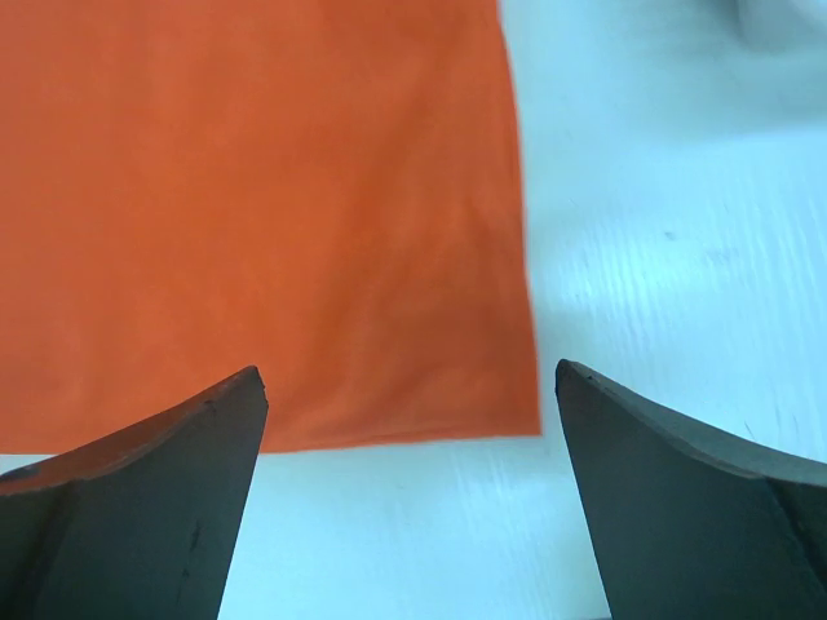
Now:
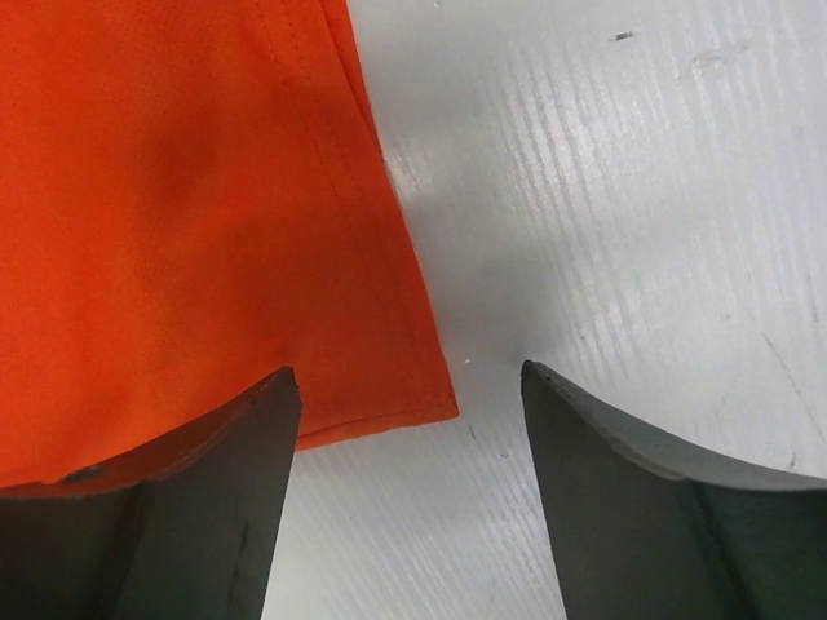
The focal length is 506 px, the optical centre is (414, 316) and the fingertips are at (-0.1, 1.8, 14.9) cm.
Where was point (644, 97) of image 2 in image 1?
[678, 269]
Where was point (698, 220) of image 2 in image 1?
[704, 342]
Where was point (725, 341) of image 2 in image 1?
[719, 419]
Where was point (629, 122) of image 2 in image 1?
[669, 281]
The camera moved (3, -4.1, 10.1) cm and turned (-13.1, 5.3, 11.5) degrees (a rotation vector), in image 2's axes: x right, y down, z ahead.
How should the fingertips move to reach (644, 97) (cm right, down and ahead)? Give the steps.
In image 1: (678, 269)
Lens distortion: small
Corrected for the turn = (678, 269) rotated by (13.1, -5.3, -11.5) degrees = (608, 104)
Parallax in x = 608 - 644 = -36 px
Pixels from centre = 608 - 414 = 194 px
Depth = (focal length * move right - pixels from centre * move ahead) / parallax = (506 * 3 - 194 * 10.1) / (-36) = (1518 - 1959.4) / (-36) = -441.4 / (-36) = 12.3 cm
Right of the camera = (x - centre x) * depth / focal length = (644 - 414) * 12.3 / 506 = 5.6 cm
Down from the camera = (y - centre y) * depth / focal length = (97 - 316) * 12.3 / 506 = -5.3 cm
Offset = (right, down, depth) - fingertips = (5.6, -5.3, 12.3) - (-0.1, 1.8, 14.9) = (5.7, -7.1, -2.6) cm
Between the fingers? no
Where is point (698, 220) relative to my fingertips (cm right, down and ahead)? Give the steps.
In image 1: (704, 342)
Lens distortion: small
Corrected for the turn = (704, 342) rotated by (13.1, -5.3, -11.5) degrees = (640, 174)
Parallax in x = 640 - 698 = -58 px
Pixels from centre = 640 - 414 = 226 px
Depth = (focal length * move right - pixels from centre * move ahead) / parallax = (506 * 3 - 226 * 10.1) / (-58) = (1518 - 2282.6) / (-58) = -764.6 / (-58) = 13.2 cm
Right of the camera = (x - centre x) * depth / focal length = (698 - 414) * 13.2 / 506 = 7.4 cm
Down from the camera = (y - centre y) * depth / focal length = (220 - 316) * 13.2 / 506 = -2.5 cm
Offset = (right, down, depth) - fingertips = (7.4, -2.5, 13.2) - (-0.1, 1.8, 14.9) = (7.5, -4.3, -1.7) cm
Between the fingers? no
